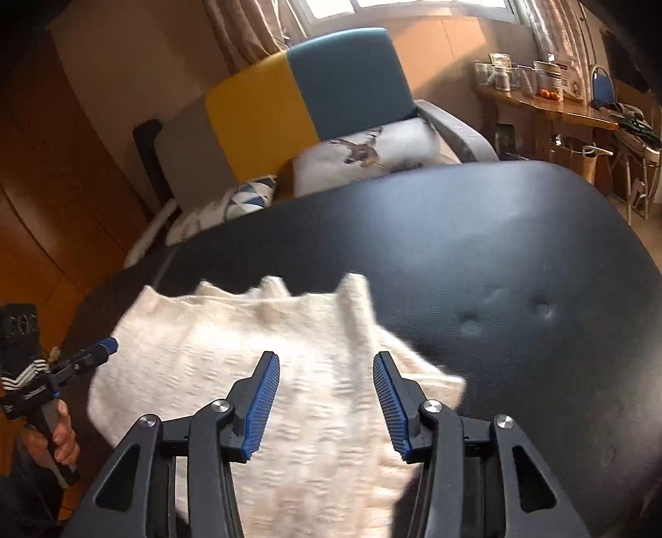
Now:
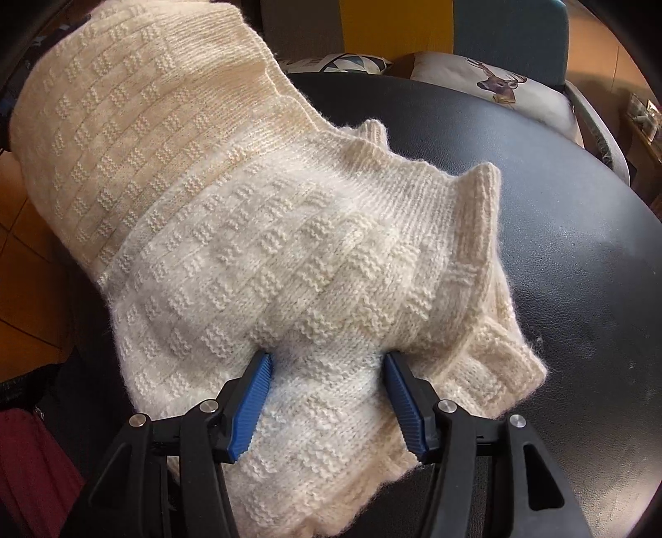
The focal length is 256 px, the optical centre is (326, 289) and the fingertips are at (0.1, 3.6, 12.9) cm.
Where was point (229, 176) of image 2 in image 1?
[192, 365]
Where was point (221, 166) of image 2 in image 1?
[185, 361]
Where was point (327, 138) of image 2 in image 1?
[242, 310]
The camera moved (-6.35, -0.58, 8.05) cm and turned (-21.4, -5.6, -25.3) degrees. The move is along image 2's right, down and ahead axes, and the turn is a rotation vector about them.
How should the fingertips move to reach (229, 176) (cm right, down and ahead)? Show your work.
Same point in image 1: (192, 365)
Lens distortion: too large to triangulate
Estimated depth ≈ 15.5 cm
Right of the camera ≈ -6.7 cm
Down from the camera ≈ -7.7 cm
From the fingertips = (right, down, depth) − fingertips = (-6.7, -7.7, 15.5) − (0.1, 3.6, 12.9) = (-6.8, -11.3, 2.6) cm
If I closed now, would that point be between the fingertips? no
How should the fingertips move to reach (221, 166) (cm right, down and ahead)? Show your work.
Same point in image 1: (185, 361)
Lens distortion: too large to triangulate
Estimated depth ≈ 15.6 cm
Right of the camera ≈ -7.5 cm
Down from the camera ≈ -8.8 cm
From the fingertips = (right, down, depth) − fingertips = (-7.5, -8.8, 15.6) − (0.1, 3.6, 12.9) = (-7.6, -12.4, 2.7) cm
If I closed now, would that point be between the fingertips? no
